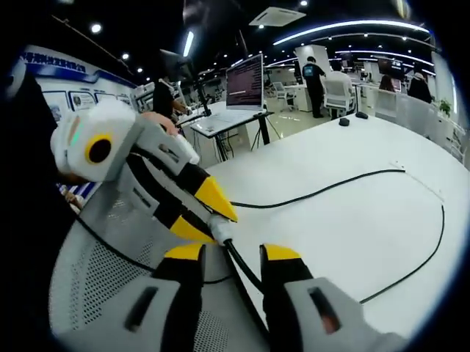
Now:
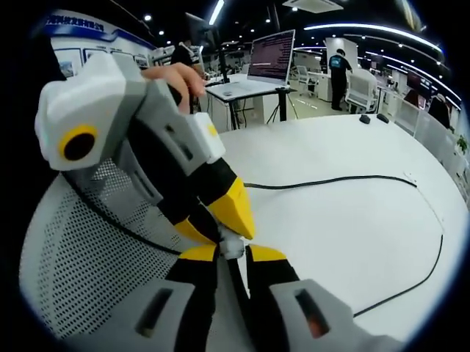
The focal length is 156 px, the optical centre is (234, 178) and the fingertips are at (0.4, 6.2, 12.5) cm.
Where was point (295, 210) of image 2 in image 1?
[291, 224]
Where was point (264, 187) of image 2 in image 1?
[257, 206]
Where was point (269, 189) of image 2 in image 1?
[262, 208]
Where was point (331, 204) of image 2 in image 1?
[325, 212]
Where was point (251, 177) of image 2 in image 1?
[244, 201]
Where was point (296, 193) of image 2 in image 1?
[289, 208]
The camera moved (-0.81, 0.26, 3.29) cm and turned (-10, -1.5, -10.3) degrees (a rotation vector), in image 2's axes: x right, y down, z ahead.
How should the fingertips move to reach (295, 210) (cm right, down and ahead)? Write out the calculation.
In image 1: (291, 224)
Lens distortion: small
Corrected for the turn = (291, 224) rotated by (10, 1.5, 10.3) degrees = (287, 205)
Disparity in x = 287 - 295 = -8 px, too small to triangulate
Estimated depth: about 27.3 cm
Right of the camera: about 11.4 cm
Down from the camera: about 6.2 cm
From the fingertips = (right, down, depth) - fingertips = (11.4, 6.2, 27.3) - (0.4, 6.2, 12.5) = (11.0, 0.0, 14.8) cm
Is that point where the fingertips would close? no
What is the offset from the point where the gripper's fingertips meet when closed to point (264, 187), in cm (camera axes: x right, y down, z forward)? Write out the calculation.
In image 1: (257, 206)
Lens distortion: small
Corrected for the turn = (257, 206) rotated by (10, 1.5, 10.3) degrees = (258, 183)
Disparity in x = 258 - 264 = -6 px, too small to triangulate
Estimated depth: about 32.9 cm
Right of the camera: about 6.2 cm
Down from the camera: about 2.0 cm
From the fingertips = (right, down, depth) - fingertips = (6.2, 2.0, 32.9) - (0.4, 6.2, 12.5) = (5.8, -4.2, 20.4) cm
Is that point where the fingertips would close? no
